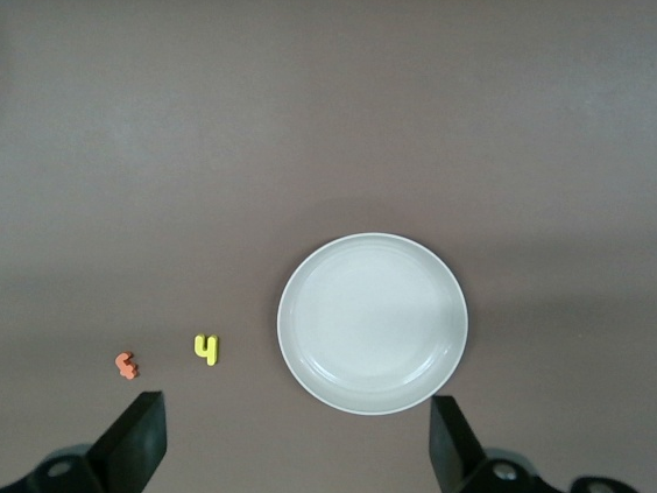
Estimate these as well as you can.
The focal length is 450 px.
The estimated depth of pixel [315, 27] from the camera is 448 mm.
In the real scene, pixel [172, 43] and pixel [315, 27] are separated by 147 mm, point to point.
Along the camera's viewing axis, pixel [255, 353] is 508 mm out.
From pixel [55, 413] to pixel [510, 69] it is 636 mm.
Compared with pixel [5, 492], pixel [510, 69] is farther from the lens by 338 mm.
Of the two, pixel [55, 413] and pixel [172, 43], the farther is pixel [55, 413].
